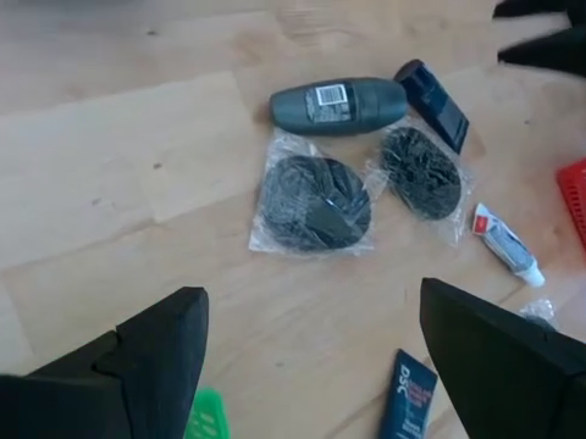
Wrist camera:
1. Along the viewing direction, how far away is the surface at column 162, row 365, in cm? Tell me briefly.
Roughly 7 centimeters from the viewpoint.
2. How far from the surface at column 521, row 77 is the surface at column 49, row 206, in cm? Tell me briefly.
52 centimeters
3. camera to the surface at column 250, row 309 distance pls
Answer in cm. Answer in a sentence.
I'd estimate 28 centimeters.
